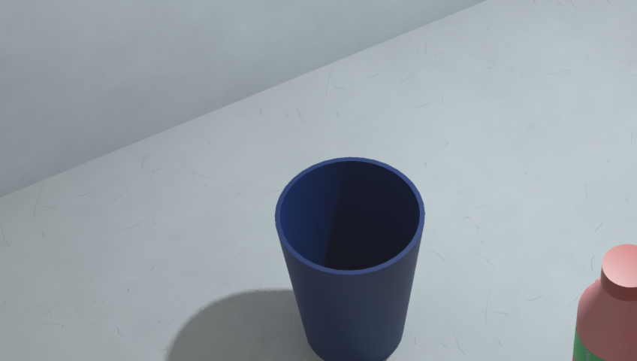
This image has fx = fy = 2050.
the cup located at (x=351, y=235) distance to camera: 1.3 meters.
the spot at pixel (x=393, y=291) z-depth: 1.2 meters.
camera proximity the spot at pixel (x=248, y=220) vs the spot at pixel (x=593, y=360): The spot at pixel (x=593, y=360).
depth reading for the spot at pixel (x=255, y=11): 1.4 meters.
